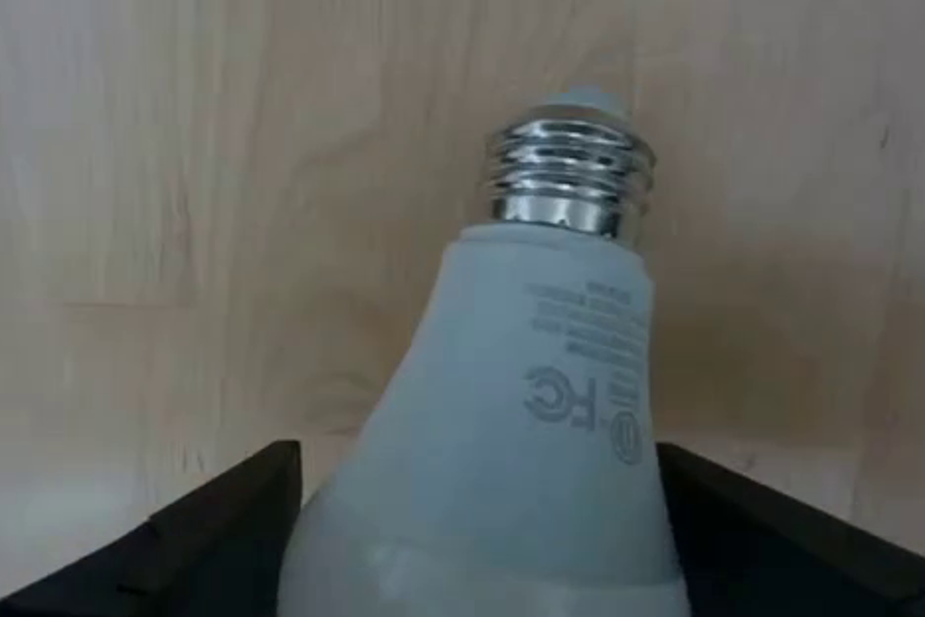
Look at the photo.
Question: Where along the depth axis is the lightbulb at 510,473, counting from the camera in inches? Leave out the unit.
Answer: 2.9

